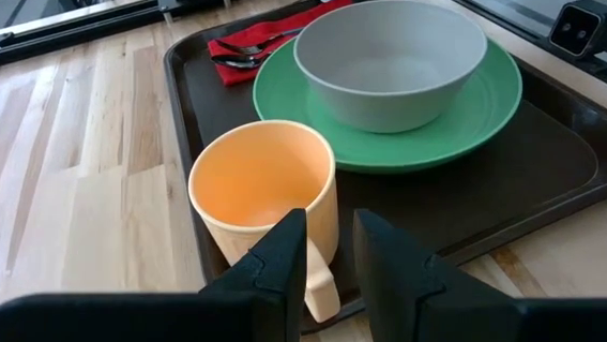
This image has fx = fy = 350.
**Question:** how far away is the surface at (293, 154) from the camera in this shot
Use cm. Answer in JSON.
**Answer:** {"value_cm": 24.1}

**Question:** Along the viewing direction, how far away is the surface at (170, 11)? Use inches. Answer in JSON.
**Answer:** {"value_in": 23.5}

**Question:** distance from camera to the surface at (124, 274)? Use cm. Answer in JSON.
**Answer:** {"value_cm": 27.7}

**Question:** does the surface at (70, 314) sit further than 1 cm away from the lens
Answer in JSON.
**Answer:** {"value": true}

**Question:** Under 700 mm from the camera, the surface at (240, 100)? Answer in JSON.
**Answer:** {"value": true}

